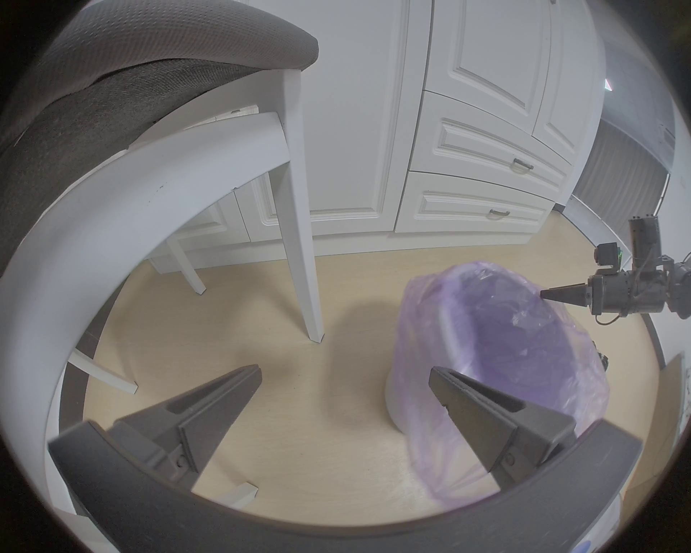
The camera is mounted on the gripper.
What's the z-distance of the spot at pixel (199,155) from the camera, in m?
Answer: The range from the camera to the spot at pixel (199,155) is 0.062 m.
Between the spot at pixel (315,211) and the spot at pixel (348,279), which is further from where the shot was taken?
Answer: Of the spot at pixel (348,279) and the spot at pixel (315,211), the camera is farther from the spot at pixel (348,279).
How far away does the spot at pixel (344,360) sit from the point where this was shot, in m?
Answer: The distance from the camera to the spot at pixel (344,360) is 0.363 m.
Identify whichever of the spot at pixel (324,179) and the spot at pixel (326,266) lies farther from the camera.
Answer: Between the spot at pixel (324,179) and the spot at pixel (326,266), the more distant from the lens is the spot at pixel (326,266).
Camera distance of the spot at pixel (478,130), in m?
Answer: In camera coordinates, the spot at pixel (478,130) has a depth of 0.314 m.
